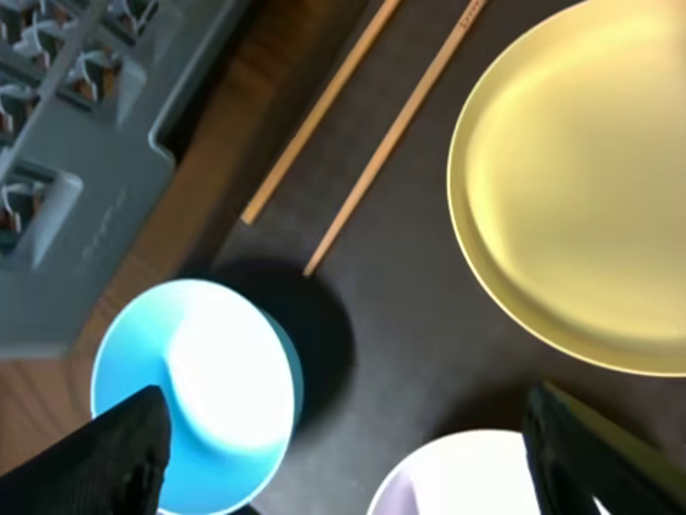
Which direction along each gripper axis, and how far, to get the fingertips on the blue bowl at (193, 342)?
8.9 cm to the left; 9.5 cm down; 16.4 cm forward
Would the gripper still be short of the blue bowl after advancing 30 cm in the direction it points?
no
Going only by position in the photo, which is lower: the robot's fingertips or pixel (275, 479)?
pixel (275, 479)
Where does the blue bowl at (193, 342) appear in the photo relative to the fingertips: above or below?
above
